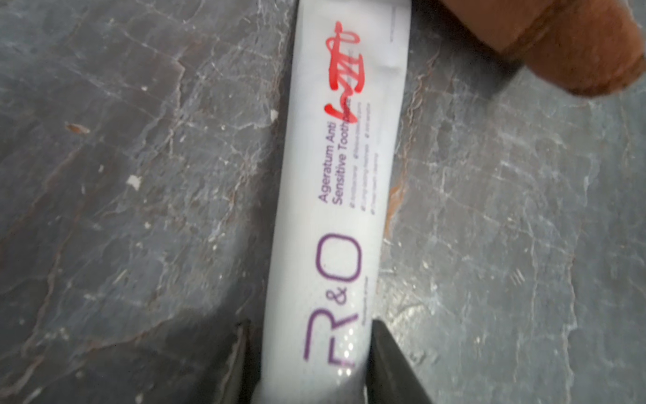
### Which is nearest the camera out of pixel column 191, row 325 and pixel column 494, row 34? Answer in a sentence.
Of the two, pixel column 191, row 325 and pixel column 494, row 34, the one nearest the camera is pixel column 191, row 325.

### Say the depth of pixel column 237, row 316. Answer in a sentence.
Pixel column 237, row 316 has a depth from the camera of 10.0 centimetres.

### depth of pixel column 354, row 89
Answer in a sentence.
Relative to the camera, pixel column 354, row 89 sits at a depth of 10.6 centimetres.

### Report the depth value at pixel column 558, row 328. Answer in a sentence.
Pixel column 558, row 328 is at a depth of 13.4 centimetres.

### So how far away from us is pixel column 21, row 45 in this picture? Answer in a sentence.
The estimated depth of pixel column 21, row 45 from the camera is 9.4 centimetres.

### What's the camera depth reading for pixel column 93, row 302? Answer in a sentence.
From the lens, pixel column 93, row 302 is about 9.0 centimetres away.

